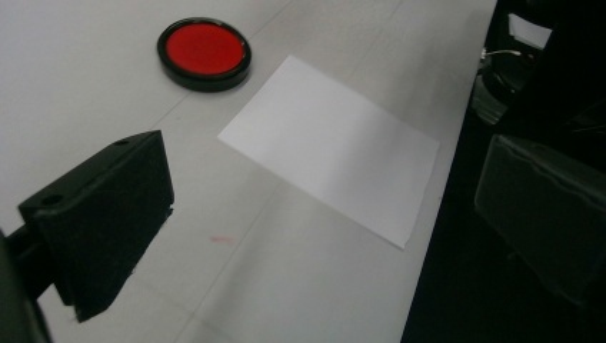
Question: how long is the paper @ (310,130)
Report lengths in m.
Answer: approx. 0.146 m

